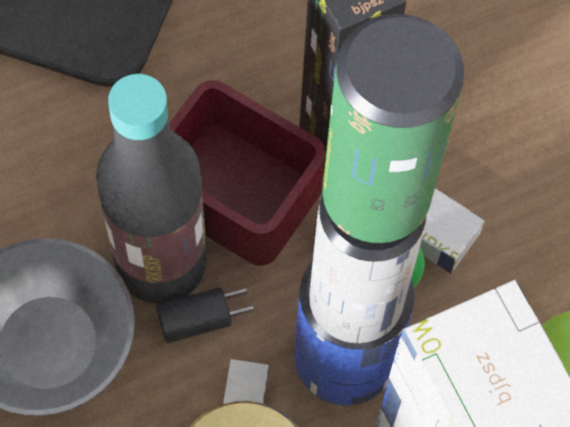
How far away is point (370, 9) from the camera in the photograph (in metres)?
0.866

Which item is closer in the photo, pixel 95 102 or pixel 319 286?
pixel 319 286

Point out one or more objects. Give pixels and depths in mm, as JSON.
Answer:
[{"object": "bowl", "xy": [59, 326], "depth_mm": 992}, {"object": "plug", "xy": [197, 314], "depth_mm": 979}]

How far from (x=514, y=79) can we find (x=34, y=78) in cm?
33.3

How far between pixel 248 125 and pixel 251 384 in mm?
174

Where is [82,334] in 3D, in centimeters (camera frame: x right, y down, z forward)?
(-13.0, 7.7, 99.0)

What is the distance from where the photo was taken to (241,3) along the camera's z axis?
1093 millimetres

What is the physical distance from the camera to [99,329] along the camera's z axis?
98.9cm

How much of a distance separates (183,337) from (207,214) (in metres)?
0.080

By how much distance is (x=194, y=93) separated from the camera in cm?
100.1

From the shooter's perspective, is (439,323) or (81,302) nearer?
(439,323)

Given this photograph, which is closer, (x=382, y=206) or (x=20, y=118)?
(x=382, y=206)

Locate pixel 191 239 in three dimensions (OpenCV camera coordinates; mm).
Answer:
(-57, 16, 930)

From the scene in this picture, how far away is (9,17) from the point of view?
1.073 m

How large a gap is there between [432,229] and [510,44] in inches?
6.57

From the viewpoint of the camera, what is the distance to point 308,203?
3.330 ft

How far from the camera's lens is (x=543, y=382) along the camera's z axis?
2.508 feet

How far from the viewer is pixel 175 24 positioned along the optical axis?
3.561 feet
